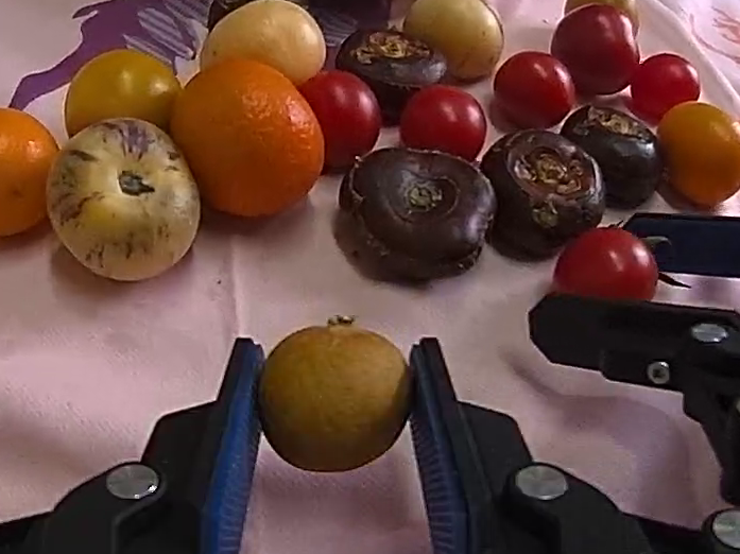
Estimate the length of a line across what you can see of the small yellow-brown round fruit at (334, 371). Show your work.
Physical span ≈ 2.8 cm
Edges: (334, 316), (334, 472)
Span in pixels = 472 - 316 = 156 px
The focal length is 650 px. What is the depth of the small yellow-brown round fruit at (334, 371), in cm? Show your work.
Depth = focal length × physical span / span in pixels = 650 × 2.8 / 156 = 11.7 cm
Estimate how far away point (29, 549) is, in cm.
6.8
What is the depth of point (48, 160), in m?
0.169
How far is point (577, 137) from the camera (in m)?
0.214
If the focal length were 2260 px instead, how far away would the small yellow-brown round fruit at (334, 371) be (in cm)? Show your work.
Depth = focal length × physical span / span in pixels = 2260 × 2.8 / 156 = 40.6 cm
